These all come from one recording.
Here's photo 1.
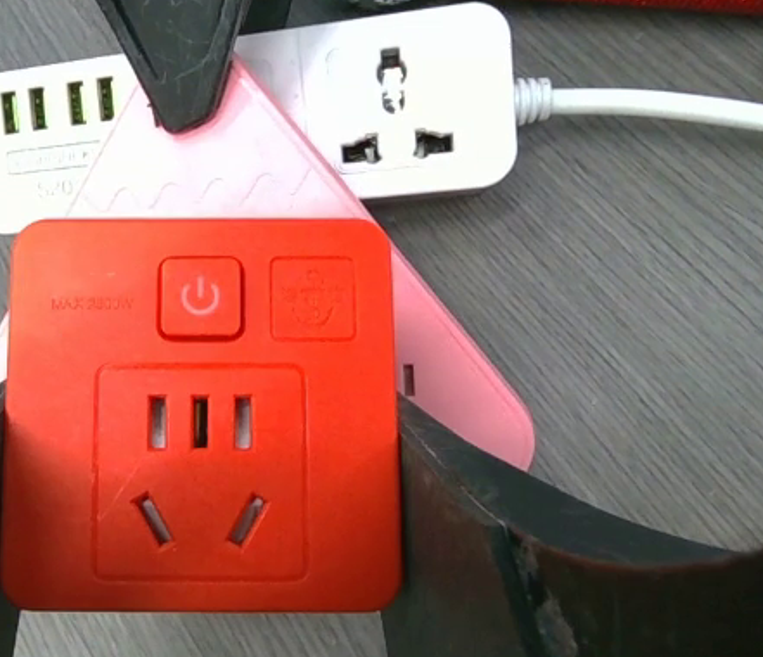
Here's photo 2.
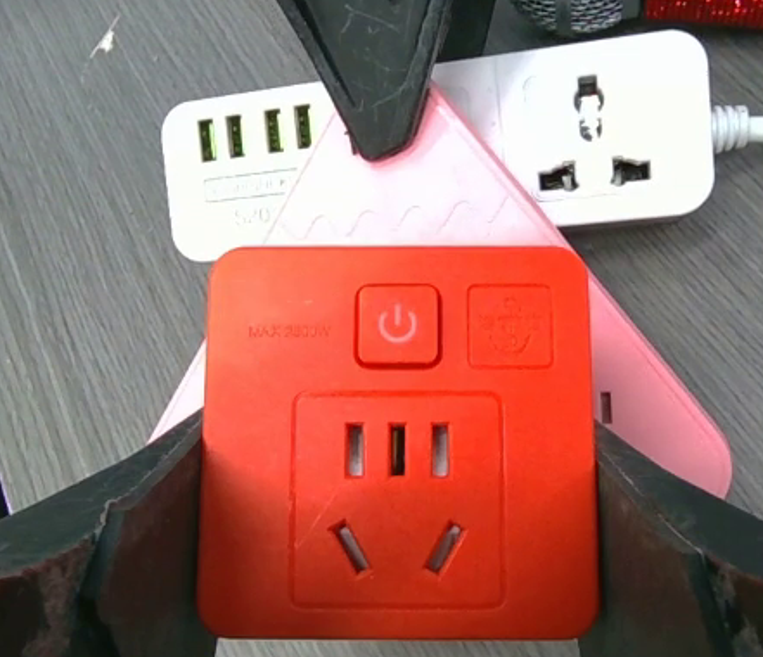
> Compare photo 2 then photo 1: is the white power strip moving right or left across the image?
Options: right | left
left
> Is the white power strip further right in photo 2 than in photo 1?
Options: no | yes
yes
